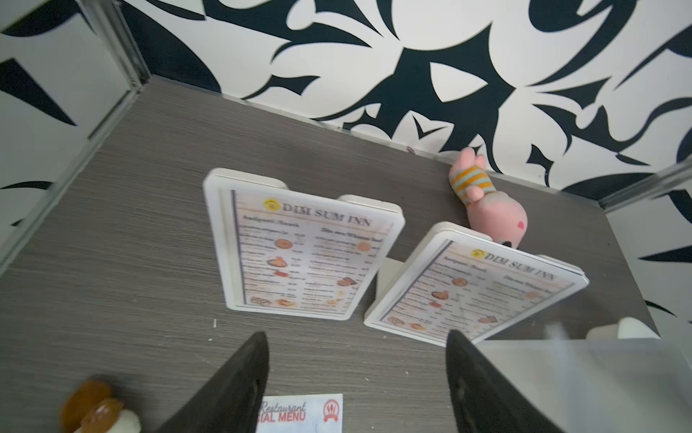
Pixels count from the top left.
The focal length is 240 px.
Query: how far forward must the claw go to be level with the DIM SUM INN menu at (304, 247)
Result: 13.7 cm
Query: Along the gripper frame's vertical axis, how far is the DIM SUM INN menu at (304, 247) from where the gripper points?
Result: down: 5.3 cm
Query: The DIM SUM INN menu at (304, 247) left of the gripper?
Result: yes
